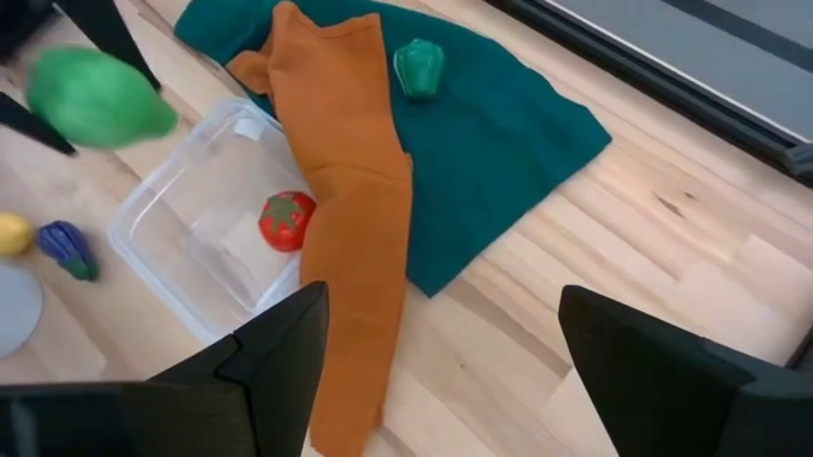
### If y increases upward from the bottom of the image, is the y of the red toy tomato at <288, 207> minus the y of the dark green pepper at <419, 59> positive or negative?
negative

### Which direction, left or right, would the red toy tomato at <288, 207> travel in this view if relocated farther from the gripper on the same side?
left

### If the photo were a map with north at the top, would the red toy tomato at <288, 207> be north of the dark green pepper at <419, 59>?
no

